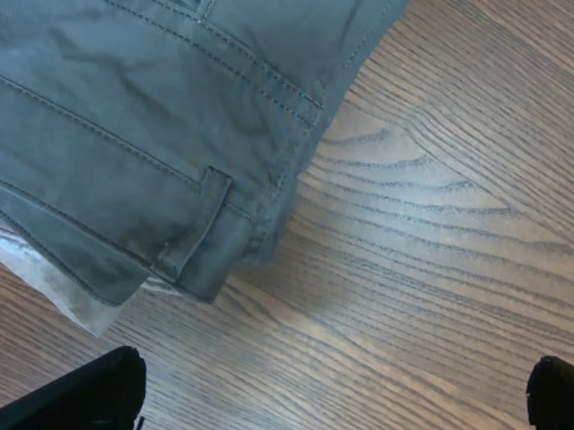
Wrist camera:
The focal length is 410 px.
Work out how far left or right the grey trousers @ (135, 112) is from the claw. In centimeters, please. left: 7.7 centimeters
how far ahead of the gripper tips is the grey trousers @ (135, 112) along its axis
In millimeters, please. roughly 86 millimeters
